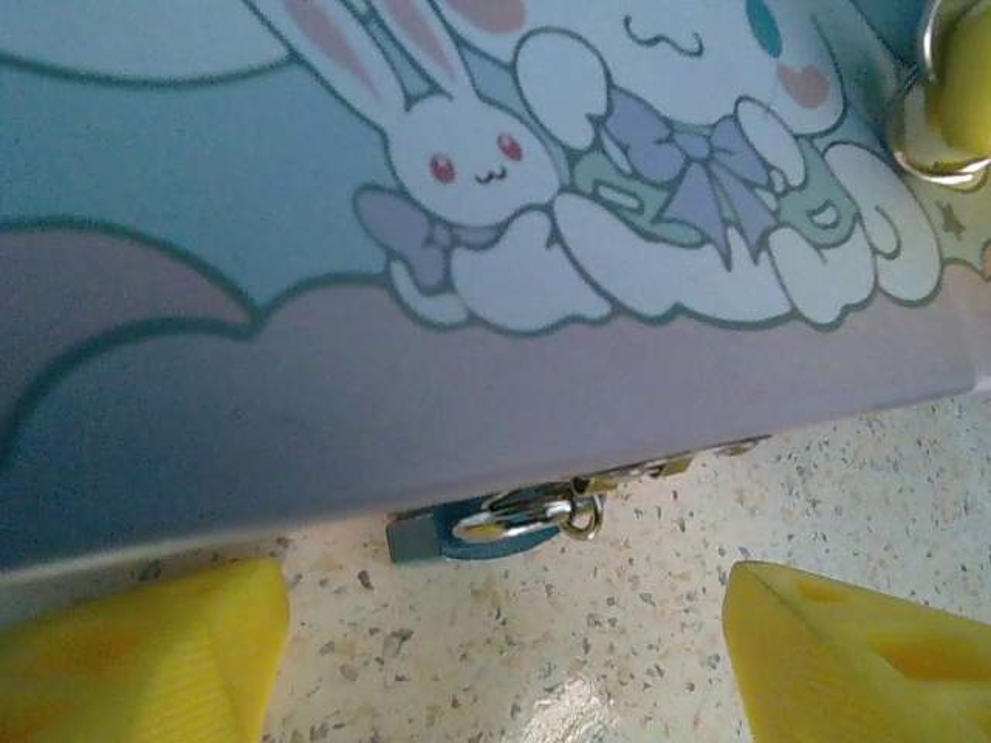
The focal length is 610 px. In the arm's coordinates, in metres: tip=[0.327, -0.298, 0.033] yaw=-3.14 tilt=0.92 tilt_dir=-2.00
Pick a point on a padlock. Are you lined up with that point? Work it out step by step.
Padlock: pixel (463, 531)
Spot straight below the gripper: (446, 589)
Offset right in the image ≈ -0.010 m, ignoring height (the point only appears right of the landing spot because of the viewpoint)
Offset up in the image ≈ 0.008 m
Image right, in the arm's axes = (cos(yaw), sin(yaw)) = (cos(-3.14), sin(-3.14)) = (-1.000, -0.002)
Image up, in the arm's axes = (-sin(yaw), cos(yaw)) = (0.002, -1.000)
Move = offset right · image right + offset up · image up = -0.010 · (-1.000, -0.002) + 0.008 · (0.002, -1.000) = (0.010, -0.008) m
Goal = tip + move = (0.327, -0.298) + (0.010, -0.008) = (0.337, -0.306) m
Length of the move = √(0.010² + (-0.008)²) = 0.013 m
Lined up (within 0.02 m)? 0.013 < 0.02, so yes
